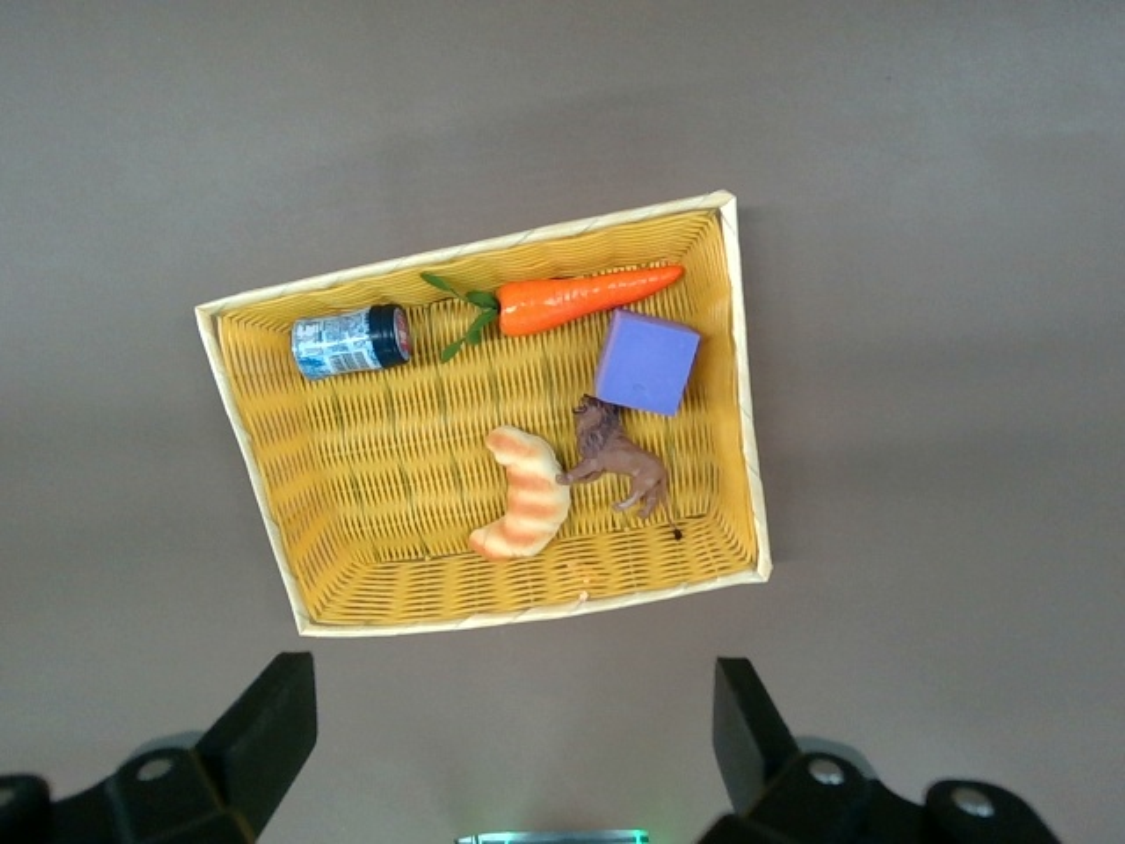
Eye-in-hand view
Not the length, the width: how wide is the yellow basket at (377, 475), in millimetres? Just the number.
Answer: 386
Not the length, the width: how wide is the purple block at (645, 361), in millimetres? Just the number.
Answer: 64
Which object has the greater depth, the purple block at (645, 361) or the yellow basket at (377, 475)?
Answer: yellow basket
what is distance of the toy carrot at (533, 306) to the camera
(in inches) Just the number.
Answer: 19.8
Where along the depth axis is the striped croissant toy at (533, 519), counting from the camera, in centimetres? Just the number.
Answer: 54.7
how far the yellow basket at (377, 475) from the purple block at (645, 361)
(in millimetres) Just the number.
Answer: 254
